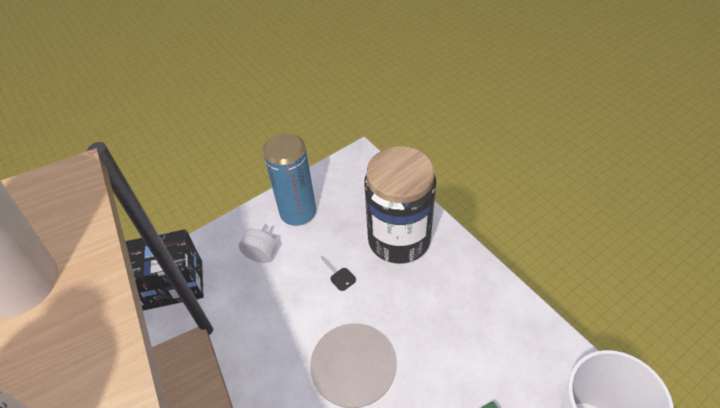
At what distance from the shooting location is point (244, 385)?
61.5cm

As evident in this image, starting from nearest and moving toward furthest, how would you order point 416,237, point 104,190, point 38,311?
point 38,311 < point 104,190 < point 416,237

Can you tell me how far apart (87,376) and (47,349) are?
34 millimetres

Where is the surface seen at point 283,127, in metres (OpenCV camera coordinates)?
(-0.253, -0.250, 1.768)

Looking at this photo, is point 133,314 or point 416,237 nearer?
point 133,314

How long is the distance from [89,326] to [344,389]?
34.6 cm

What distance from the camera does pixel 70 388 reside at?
29.5 cm

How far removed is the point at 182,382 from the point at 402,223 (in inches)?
12.07

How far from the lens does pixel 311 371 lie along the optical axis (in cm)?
61.8

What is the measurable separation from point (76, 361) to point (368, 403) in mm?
358

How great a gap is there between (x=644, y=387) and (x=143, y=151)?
5.222 ft

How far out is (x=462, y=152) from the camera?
166.2cm

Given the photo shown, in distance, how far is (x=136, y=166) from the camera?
5.548 feet

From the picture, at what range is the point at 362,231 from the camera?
2.432ft

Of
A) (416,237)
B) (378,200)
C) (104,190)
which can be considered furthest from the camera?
(416,237)

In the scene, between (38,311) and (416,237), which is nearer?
(38,311)

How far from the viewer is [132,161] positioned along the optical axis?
1703mm

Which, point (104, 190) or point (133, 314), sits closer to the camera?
point (133, 314)

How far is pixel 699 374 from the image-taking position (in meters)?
1.205

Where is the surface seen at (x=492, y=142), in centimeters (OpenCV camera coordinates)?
(41.6, -19.3, 168.3)

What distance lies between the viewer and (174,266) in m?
0.542

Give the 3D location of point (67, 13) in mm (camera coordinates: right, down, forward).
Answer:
(-1234, -804, 2268)

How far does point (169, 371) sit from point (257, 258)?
0.173m
